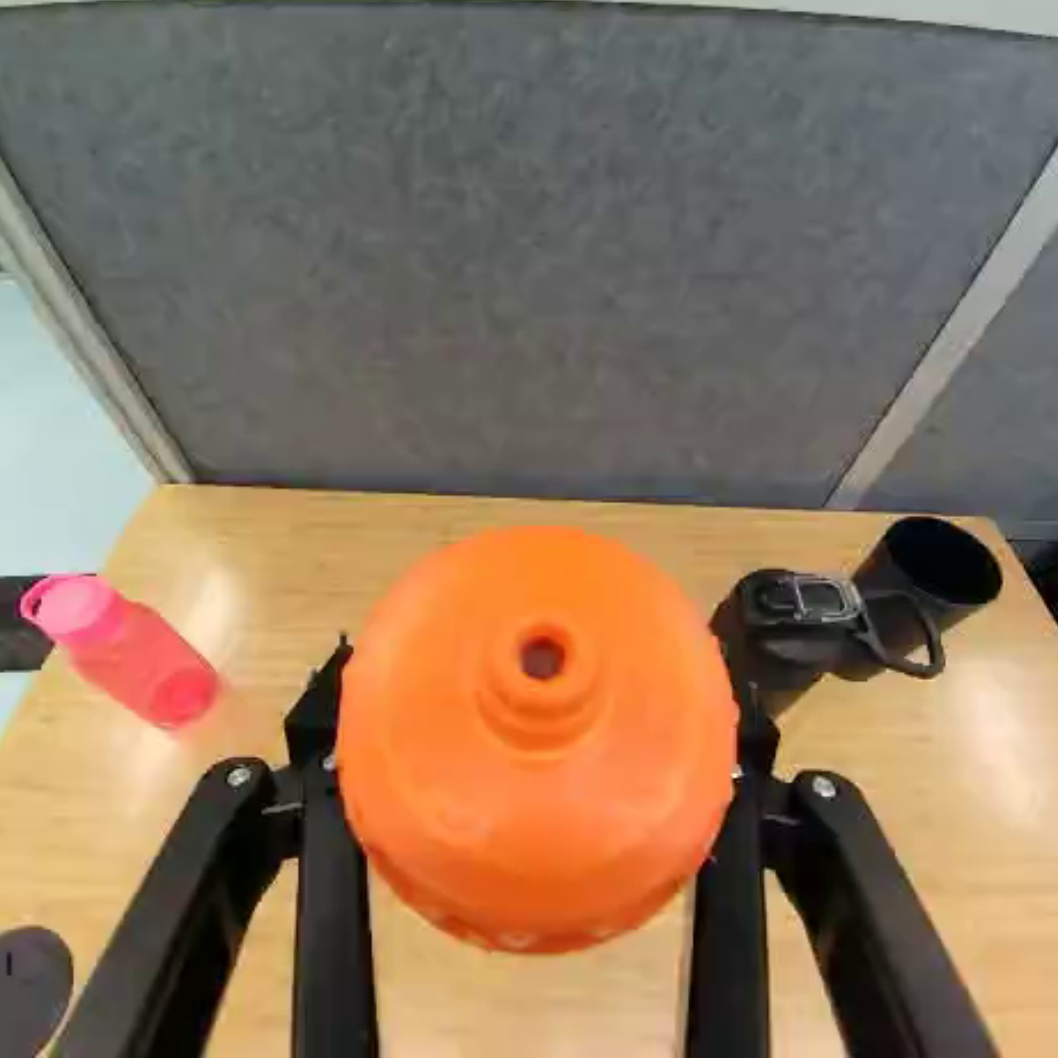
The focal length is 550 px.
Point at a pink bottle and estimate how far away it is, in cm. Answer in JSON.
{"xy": [113, 639], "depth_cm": 40.4}
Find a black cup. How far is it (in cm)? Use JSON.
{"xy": [930, 565], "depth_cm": 48.5}
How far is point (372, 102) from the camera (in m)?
0.400
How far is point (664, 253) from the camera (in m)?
0.481
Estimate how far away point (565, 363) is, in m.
0.570
